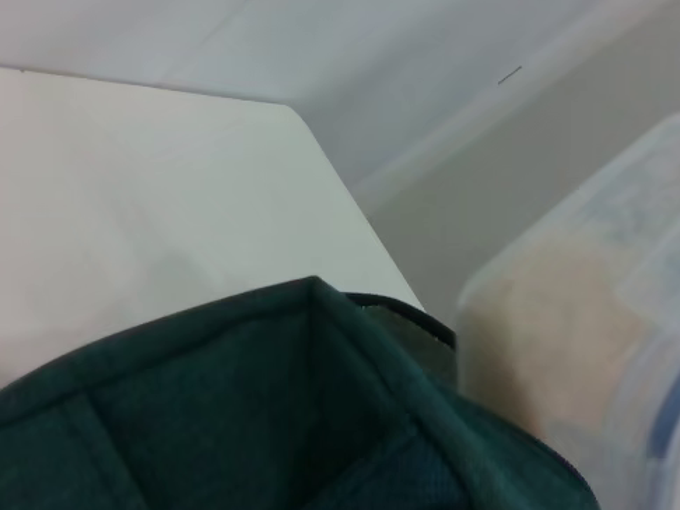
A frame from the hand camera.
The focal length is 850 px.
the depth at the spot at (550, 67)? 1330 mm
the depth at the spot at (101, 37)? 529 mm
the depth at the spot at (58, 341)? 425 mm
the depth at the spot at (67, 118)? 528 mm
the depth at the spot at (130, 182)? 548 mm
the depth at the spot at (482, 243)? 1557 mm
